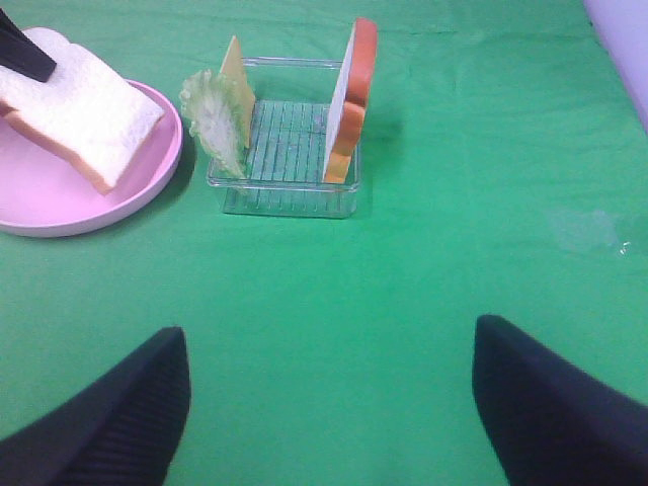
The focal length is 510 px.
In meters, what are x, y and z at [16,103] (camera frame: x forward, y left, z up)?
(0.411, 0.247, 0.097)

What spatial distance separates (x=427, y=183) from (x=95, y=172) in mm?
310

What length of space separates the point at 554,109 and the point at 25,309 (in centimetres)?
56.2

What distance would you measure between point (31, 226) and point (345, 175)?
10.63 inches

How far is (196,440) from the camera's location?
1.111 feet

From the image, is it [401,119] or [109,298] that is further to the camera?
[401,119]

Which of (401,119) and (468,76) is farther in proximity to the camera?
(468,76)

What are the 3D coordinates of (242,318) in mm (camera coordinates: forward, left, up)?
(397, 63, -74)

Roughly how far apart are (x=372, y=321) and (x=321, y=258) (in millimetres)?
72

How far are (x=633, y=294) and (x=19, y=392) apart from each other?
0.477 meters

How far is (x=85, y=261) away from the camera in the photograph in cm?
42.8

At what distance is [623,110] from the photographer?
0.582 metres

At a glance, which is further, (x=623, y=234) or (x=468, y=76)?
(x=468, y=76)

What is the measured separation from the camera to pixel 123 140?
0.470 meters

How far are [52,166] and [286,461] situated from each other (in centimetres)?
33.7

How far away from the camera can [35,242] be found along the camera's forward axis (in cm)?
44.0

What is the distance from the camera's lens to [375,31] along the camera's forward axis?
42.0 cm

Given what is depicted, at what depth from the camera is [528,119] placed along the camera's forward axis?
0.567 m

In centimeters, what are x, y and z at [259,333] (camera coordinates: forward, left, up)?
(38.9, 4.9, -8.4)

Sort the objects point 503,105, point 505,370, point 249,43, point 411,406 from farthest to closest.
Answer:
point 249,43
point 503,105
point 411,406
point 505,370

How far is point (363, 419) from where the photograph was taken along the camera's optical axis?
349 millimetres

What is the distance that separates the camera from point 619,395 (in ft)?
0.272

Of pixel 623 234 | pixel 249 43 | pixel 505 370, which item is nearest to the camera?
pixel 505 370
